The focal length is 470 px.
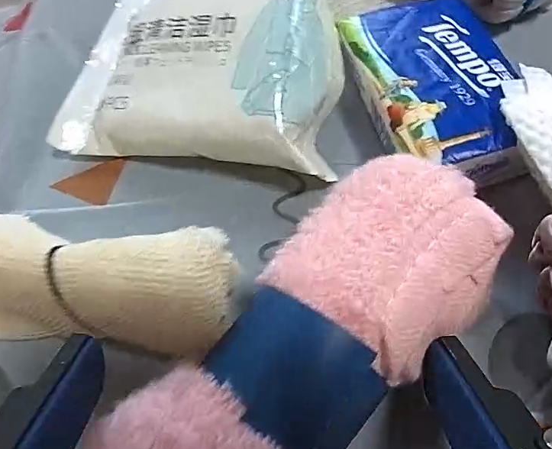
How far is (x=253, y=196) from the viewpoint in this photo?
0.163 m

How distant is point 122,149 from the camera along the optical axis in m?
0.171

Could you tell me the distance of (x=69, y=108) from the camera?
0.177 m

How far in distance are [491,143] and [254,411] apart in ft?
0.331

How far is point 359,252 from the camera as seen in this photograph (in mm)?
109

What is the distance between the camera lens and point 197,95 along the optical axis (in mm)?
152

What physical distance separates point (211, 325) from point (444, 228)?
0.063m

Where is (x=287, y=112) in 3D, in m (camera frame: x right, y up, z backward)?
(0.004, 0.035, -0.144)

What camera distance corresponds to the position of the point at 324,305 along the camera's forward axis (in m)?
0.104

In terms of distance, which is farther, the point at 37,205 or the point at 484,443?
the point at 37,205

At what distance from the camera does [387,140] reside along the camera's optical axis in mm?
148

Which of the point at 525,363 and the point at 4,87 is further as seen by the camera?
the point at 4,87

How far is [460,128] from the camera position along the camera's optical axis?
0.133 m

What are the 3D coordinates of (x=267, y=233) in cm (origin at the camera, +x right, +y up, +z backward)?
(-0.3, -0.3, -15.6)

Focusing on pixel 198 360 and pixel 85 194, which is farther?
pixel 85 194

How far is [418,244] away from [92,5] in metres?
0.198

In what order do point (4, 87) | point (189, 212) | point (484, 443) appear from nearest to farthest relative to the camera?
point (484, 443) → point (189, 212) → point (4, 87)

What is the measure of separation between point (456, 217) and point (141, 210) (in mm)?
109

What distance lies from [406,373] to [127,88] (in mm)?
136

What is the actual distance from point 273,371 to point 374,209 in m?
0.046

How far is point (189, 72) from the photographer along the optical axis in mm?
154

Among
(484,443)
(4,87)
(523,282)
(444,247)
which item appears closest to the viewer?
(484,443)

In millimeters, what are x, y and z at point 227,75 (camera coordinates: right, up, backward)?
(-16, 49, -148)
